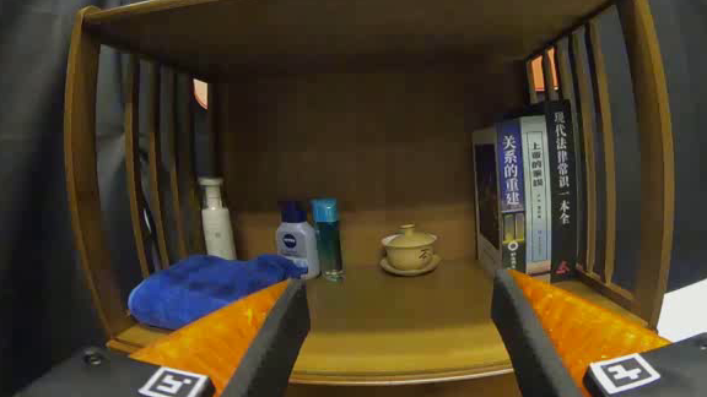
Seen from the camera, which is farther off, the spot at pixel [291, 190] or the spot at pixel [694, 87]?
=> spot at pixel [694, 87]
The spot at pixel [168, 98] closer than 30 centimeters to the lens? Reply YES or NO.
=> NO
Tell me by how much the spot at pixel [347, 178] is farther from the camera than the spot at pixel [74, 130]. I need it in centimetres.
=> 34.4
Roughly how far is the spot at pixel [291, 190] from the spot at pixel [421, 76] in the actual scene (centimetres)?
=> 31.0
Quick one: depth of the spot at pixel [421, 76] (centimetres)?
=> 62.7
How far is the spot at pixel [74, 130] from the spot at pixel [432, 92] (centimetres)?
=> 52.9
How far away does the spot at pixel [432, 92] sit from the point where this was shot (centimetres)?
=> 62.9
